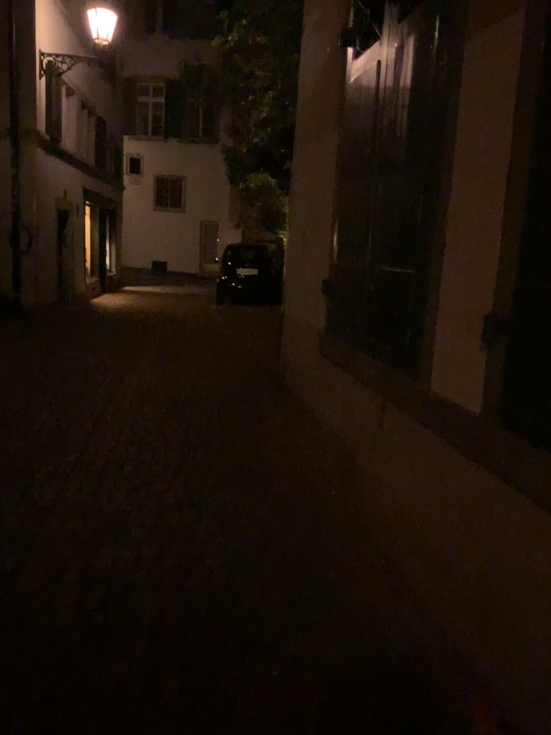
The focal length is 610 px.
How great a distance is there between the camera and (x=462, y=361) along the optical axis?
2328 millimetres

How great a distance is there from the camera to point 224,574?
273 centimetres

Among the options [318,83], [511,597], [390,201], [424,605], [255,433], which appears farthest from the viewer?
[255,433]

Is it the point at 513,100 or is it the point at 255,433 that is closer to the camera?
the point at 513,100

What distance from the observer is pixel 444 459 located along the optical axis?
7.82 feet

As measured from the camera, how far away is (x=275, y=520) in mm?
3309

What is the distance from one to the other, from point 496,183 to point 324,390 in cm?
218

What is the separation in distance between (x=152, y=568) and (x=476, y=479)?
1.50 meters

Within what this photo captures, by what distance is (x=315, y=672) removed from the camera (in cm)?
213

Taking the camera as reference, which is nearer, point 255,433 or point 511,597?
point 511,597

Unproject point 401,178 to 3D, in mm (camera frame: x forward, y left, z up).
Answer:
(2773, -579, 824)

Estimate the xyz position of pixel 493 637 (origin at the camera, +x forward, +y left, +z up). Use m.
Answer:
(2.01, -0.72, -0.91)

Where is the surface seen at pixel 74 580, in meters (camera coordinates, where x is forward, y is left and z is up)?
(2.64, 0.87, -0.96)

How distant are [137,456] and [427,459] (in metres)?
2.32

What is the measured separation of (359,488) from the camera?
3.47 metres

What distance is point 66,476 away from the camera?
3775 millimetres

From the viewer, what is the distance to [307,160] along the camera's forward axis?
4.20 m

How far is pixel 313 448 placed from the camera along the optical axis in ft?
14.6

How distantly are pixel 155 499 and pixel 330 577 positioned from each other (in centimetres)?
122

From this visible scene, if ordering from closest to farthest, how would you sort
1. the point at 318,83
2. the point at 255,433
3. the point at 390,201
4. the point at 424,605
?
the point at 424,605, the point at 390,201, the point at 318,83, the point at 255,433

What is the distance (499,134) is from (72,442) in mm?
3488

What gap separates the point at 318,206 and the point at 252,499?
2.00m
